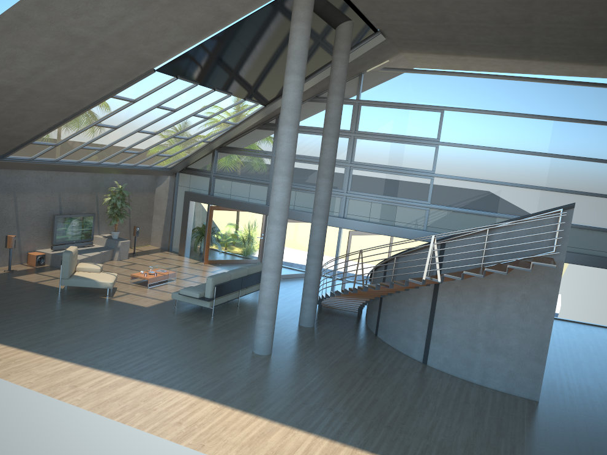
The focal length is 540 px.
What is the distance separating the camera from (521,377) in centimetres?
994

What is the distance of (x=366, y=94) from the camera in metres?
15.8

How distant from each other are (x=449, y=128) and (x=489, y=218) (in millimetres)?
2711

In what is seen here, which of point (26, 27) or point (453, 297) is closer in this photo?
point (26, 27)

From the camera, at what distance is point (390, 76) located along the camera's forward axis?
15513mm

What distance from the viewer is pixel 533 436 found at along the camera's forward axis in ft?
27.6

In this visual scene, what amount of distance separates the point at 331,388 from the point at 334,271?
23.9 ft

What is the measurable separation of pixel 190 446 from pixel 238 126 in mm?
11129

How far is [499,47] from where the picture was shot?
13299mm

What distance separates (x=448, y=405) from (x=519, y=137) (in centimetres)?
839

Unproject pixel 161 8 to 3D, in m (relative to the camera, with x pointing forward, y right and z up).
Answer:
(8.92, -2.34, 3.60)

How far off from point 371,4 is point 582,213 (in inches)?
319

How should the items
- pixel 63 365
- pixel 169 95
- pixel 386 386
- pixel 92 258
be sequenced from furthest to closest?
pixel 92 258, pixel 169 95, pixel 386 386, pixel 63 365

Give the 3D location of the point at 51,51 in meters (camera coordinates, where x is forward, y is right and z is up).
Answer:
(9.04, -4.22, 2.94)

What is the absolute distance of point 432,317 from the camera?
36.0 ft

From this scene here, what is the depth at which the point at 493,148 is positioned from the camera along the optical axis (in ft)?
48.5

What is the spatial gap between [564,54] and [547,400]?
8241mm

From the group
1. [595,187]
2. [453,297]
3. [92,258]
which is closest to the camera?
[453,297]

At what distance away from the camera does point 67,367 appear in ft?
28.9

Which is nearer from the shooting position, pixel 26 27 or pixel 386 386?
pixel 26 27

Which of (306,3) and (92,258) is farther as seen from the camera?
(92,258)

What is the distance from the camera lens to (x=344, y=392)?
918 centimetres

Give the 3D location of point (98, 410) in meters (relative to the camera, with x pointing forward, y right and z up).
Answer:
(7.53, -2.85, -2.55)
